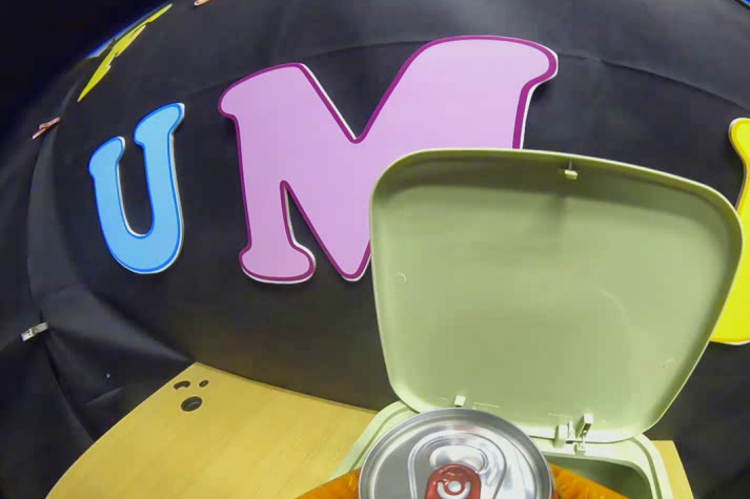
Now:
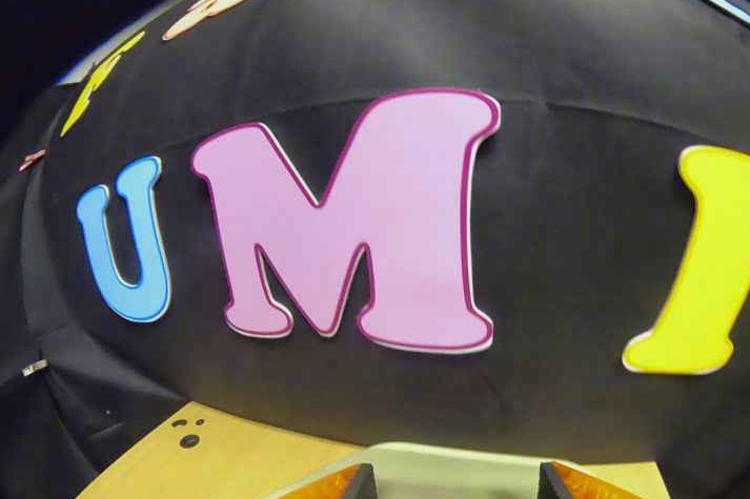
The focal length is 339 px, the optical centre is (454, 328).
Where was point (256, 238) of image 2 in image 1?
[283, 176]
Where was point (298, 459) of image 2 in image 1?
[305, 423]
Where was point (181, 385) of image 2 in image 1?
[186, 344]
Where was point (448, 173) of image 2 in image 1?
[502, 113]
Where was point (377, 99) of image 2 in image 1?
[428, 42]
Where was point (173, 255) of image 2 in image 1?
[188, 202]
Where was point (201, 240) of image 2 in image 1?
[221, 181]
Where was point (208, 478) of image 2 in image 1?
[209, 443]
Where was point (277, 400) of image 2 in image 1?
[288, 357]
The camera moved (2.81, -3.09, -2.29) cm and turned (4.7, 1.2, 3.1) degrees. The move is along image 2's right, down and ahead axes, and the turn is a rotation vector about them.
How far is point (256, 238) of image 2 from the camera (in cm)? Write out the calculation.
Same point in image 1: (283, 176)
Lens distortion: too large to triangulate
Estimated depth ≈ 32.1 cm
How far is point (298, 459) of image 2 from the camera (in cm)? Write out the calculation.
Same point in image 1: (305, 423)
Lens distortion: too large to triangulate
Estimated depth ≈ 57.3 cm
